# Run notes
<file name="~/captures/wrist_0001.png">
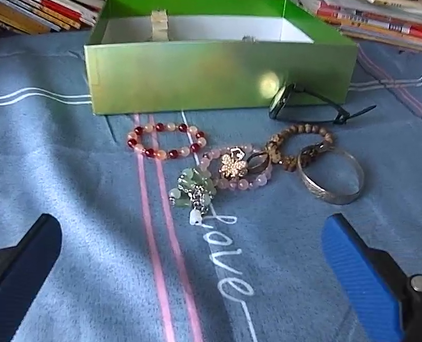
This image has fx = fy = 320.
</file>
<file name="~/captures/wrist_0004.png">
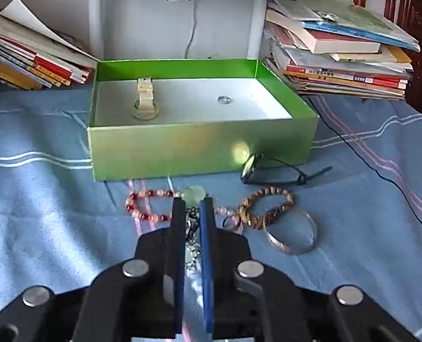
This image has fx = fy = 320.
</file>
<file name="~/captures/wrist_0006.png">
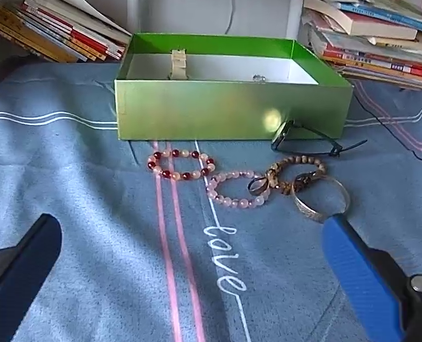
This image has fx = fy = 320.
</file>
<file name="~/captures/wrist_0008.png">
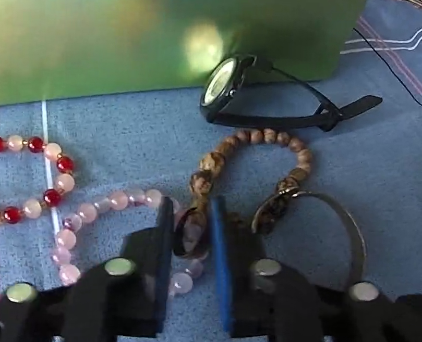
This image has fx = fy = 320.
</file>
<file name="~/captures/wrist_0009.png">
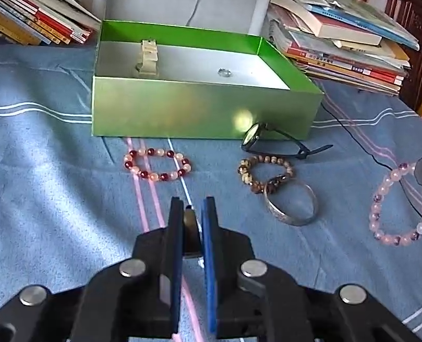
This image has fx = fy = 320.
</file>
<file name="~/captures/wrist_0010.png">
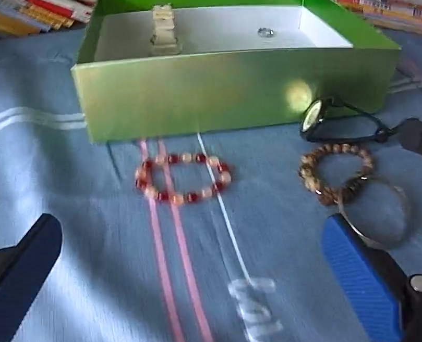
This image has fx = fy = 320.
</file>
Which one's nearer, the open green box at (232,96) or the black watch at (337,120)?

open green box

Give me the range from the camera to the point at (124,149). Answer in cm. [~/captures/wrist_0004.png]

33.5

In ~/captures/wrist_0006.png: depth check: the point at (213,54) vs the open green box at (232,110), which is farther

point at (213,54)

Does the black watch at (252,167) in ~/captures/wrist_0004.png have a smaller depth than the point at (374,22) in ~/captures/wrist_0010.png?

Yes

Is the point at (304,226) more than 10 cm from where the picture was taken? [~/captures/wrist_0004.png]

Yes

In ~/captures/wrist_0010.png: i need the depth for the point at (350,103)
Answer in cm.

27.0

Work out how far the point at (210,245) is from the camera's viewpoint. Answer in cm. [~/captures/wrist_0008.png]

13.2

